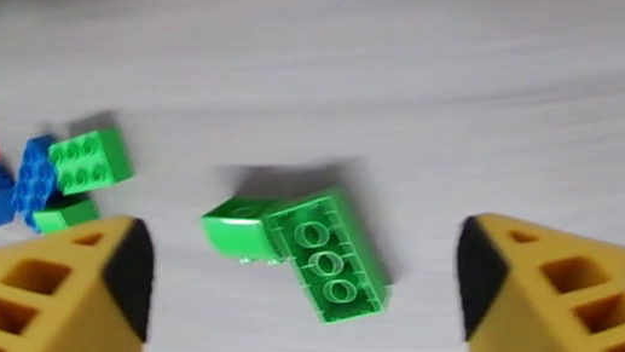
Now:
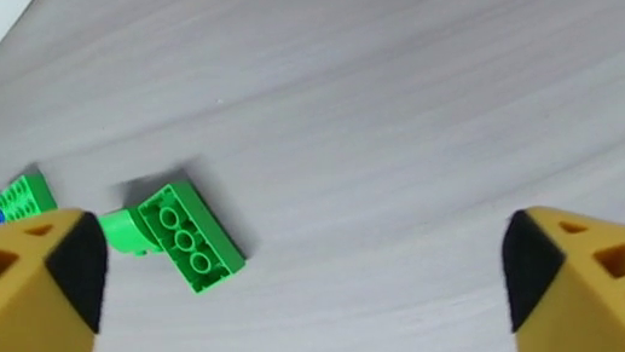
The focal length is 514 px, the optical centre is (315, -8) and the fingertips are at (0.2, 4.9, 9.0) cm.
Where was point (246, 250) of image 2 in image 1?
[393, 275]
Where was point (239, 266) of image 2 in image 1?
[387, 300]
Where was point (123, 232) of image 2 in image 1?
[236, 237]
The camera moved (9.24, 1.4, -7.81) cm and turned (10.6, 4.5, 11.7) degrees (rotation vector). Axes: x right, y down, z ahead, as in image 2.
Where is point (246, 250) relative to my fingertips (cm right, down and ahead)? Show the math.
Same point in image 1: (393, 275)
Lens distortion: too large to triangulate
Depth by eye ≈ 26.9 cm
Right of the camera ≈ -4.0 cm
Down from the camera ≈ 15.1 cm
Offset = (right, down, depth) - fingertips = (-4.0, 15.1, 26.9) - (0.2, 4.9, 9.0) = (-4.2, 10.2, 17.9) cm
Would closing now pinch that exact spot? no
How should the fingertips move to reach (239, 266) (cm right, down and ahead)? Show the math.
Same point in image 1: (387, 300)
Lens distortion: too large to triangulate
Depth by eye ≈ 25.5 cm
Right of the camera ≈ -4.3 cm
Down from the camera ≈ 15.4 cm
Offset = (right, down, depth) - fingertips = (-4.3, 15.4, 25.5) - (0.2, 4.9, 9.0) = (-4.5, 10.5, 16.5) cm
Would closing now pinch that exact spot? no
